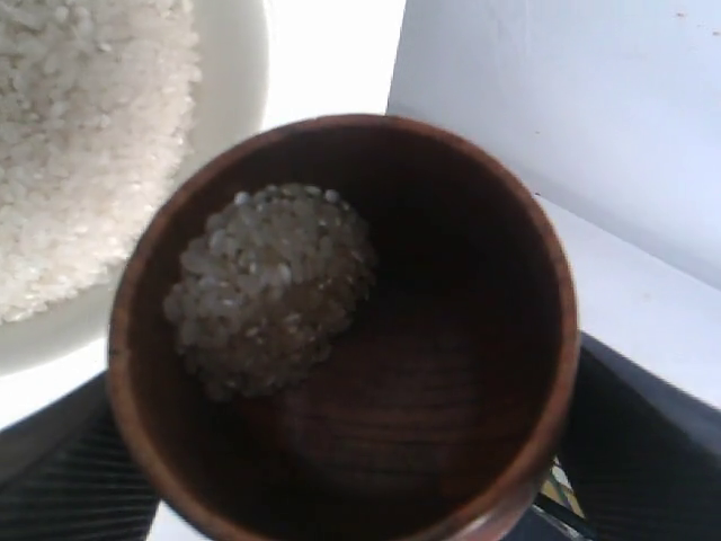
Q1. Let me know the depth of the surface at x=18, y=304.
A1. 139 millimeters.

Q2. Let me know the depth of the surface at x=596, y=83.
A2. 480 millimeters.

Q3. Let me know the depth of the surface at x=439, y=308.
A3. 125 millimeters.

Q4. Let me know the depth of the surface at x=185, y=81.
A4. 161 millimeters.

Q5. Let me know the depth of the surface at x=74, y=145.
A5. 132 millimeters.

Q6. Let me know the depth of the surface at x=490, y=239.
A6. 106 millimeters.

